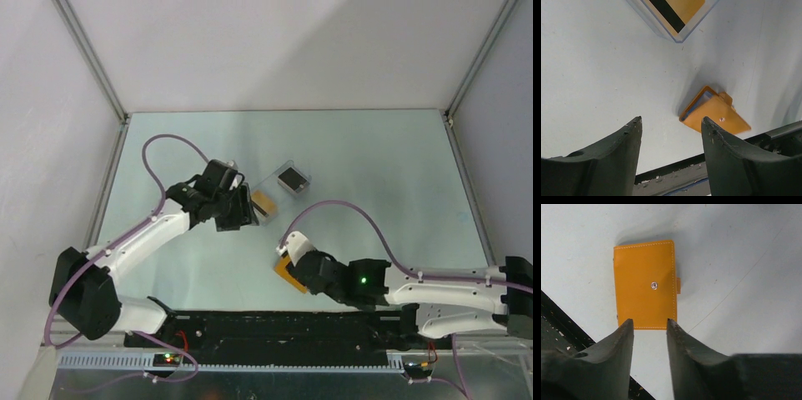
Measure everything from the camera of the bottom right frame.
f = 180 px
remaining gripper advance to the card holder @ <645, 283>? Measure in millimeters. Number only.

68

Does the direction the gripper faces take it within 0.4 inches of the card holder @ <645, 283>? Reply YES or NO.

NO.

